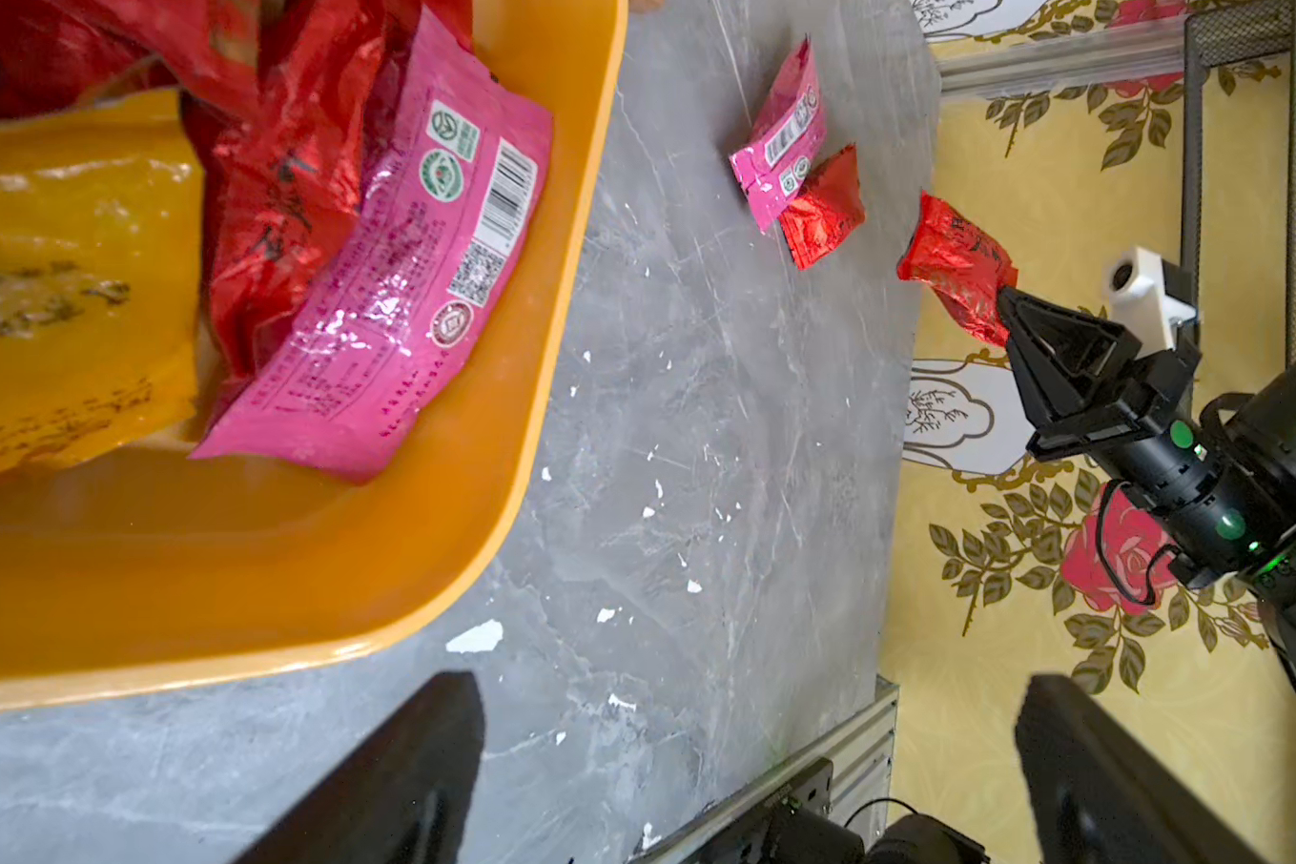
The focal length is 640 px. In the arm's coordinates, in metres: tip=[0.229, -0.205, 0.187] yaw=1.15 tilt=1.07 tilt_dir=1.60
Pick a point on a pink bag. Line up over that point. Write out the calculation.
Pink bag: pixel (407, 291)
Spot straight below the gripper: (224, 510)
Offset right in the image: about 0.033 m
Offset up in the image: about 0.059 m
Image right, in the arm's axes = (cos(yaw), sin(yaw)) = (cos(1.15), sin(1.15)) = (0.408, 0.913)
Image up, in the arm's axes = (-sin(yaw), cos(yaw)) = (-0.913, 0.408)
Move = offset right * image right + offset up * image up = 0.033 * (0.408, 0.913) + 0.059 * (-0.913, 0.408) = (-0.040, 0.054) m
Target = tip + move = (0.229, -0.205) + (-0.040, 0.054) = (0.189, -0.151) m
Distance to move = sqrt((-0.040)^2 + 0.054^2) = 0.067 m
Lined up before moving (within 0.02 m)? 0.067 >= 0.02, so no
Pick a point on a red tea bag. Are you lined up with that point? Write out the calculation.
Red tea bag: pixel (821, 216)
Spot straight below the gripper: (224, 510)
Offset right in the image: about 0.365 m
Offset up in the image: about 0.114 m
Image right, in the arm's axes = (cos(yaw), sin(yaw)) = (cos(1.15), sin(1.15)) = (0.408, 0.913)
Image up, in the arm's axes = (-sin(yaw), cos(yaw)) = (-0.913, 0.408)
Move = offset right * image right + offset up * image up = 0.365 * (0.408, 0.913) + 0.114 * (-0.913, 0.408) = (0.045, 0.380) m
Target = tip + move = (0.229, -0.205) + (0.045, 0.380) = (0.274, 0.175) m
Distance to move = sqrt(0.045^2 + 0.380^2) = 0.383 m
Lined up (within 0.02 m)? 0.383 >= 0.02, so no
